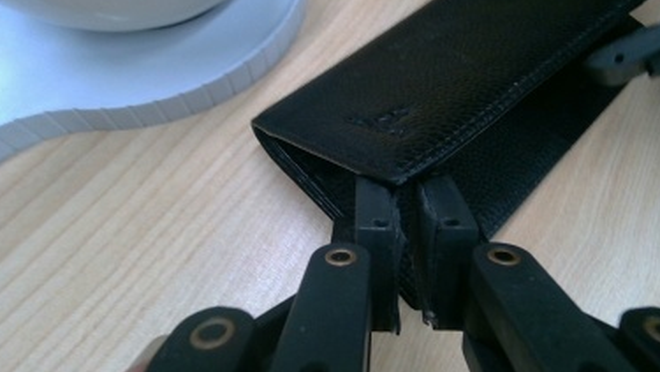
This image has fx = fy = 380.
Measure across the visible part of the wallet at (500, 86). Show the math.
True size ≈ 9.0 cm
Endpoints: (427, 3), (560, 154)
Size in pixels = sqrt((560 - 427)^2 + (154 - 3)^2) = 201 px
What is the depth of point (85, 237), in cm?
14.3
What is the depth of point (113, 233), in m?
0.144
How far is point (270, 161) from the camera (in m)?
0.162
